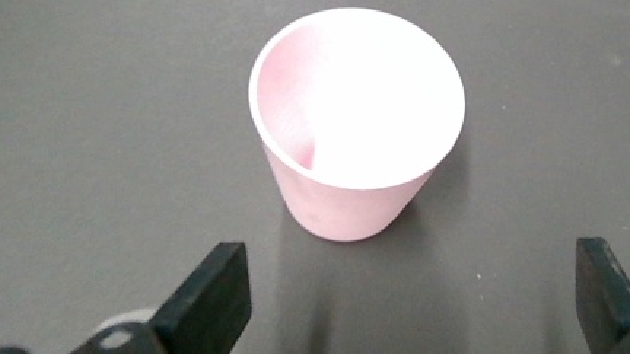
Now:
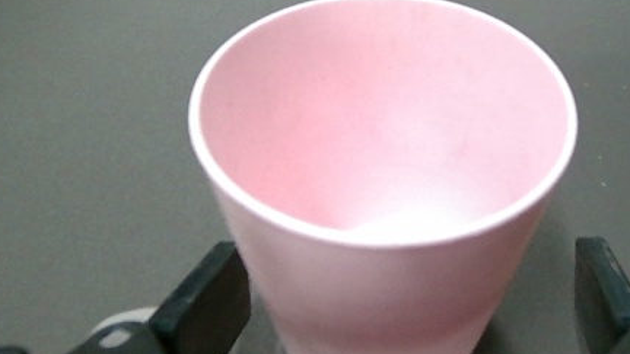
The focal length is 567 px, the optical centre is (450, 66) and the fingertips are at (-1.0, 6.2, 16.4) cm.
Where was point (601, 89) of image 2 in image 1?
[520, 31]
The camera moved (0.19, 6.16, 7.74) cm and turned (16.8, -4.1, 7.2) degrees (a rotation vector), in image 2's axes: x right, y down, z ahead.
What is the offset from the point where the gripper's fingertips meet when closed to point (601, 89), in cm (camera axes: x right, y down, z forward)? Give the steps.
Match in image 1: (520, 31)
Lens distortion: small
Corrected for the turn = (520, 31) rotated by (-16.8, 4.1, -7.2) degrees = (570, 188)
Parallax in y = 188 - 89 = 99 px
Pixels from centre = 188 - 66 = 122 px
Depth = (focal length · move down - pixels from centre · move ahead) / parallax = (567 · 6.16 - 122 · 7.74) / 99 = (3492.72 - 944.28) / 99 = 2548.44 / 99 = 25.7 cm
Right of the camera = (x - centre x) · depth / focal length = (601 - 450) · 25.7 / 567 = 6.8 cm
Down from the camera = (y - centre y) · depth / focal length = (89 - 66) · 25.7 / 567 = 1.0 cm
Offset = (right, down, depth) - fingertips = (6.8, 1.0, 25.7) - (-1.0, 6.2, 16.4) = (7.8, -5.2, 9.3) cm
Between the fingers? no
